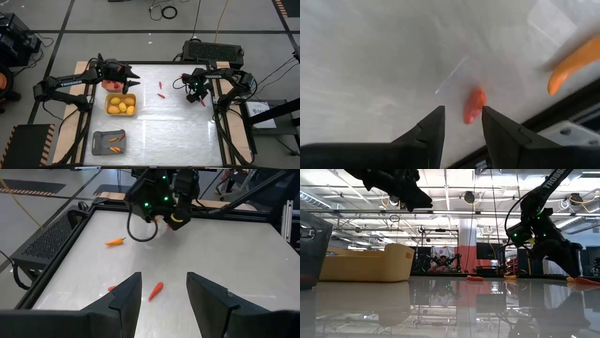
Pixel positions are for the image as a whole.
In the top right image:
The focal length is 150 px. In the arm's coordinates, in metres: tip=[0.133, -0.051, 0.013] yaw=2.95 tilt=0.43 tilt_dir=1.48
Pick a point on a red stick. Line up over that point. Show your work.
Red stick: at (474, 105)
Spot straight below the gripper: (462, 92)
Error right in the image ≈ 0.011 m
Error up in the image ≈ -0.012 m
Image right, in the arm's axes = (cos(yaw), sin(yaw)) = (cos(2.95), sin(2.95)) = (-0.982, 0.190)
Image up, in the arm's axes = (-sin(yaw), cos(yaw)) = (-0.190, -0.982)
Move = error right × image right + error up × image up = 0.011 × (-0.982, 0.190) + (-0.012) × (-0.190, -0.982) = (-0.009, 0.014) m
New position = tip + move = (0.133, -0.051) + (-0.009, 0.014) = (0.124, -0.037) m
Length of the move = √((-0.009)² + 0.014²) = 0.017 m
Already lined up (within 0.02 m)? 0.017 < 0.02, so yes
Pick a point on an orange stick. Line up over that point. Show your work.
Orange stick: at (576, 63)
Spot straight below the gripper: (462, 92)
Error right in the image ≈ 0.072 m
Error up in the image ≈ 0.032 m
Image right, in the arm's axes = (cos(yaw), sin(yaw)) = (cos(2.95), sin(2.95)) = (-0.982, 0.190)
Image up, in the arm's axes = (-sin(yaw), cos(yaw)) = (-0.190, -0.982)
Move = error right × image right + error up × image up = 0.072 × (-0.982, 0.190) + 0.032 × (-0.190, -0.982) = (-0.077, -0.018) m
New position = tip + move = (0.133, -0.051) + (-0.077, -0.018) = (0.056, -0.069) m
Length of the move = √((-0.077)² + (-0.018)²) = 0.079 m
Already lined up (within 0.02 m)? 0.079 ≥ 0.02, so no
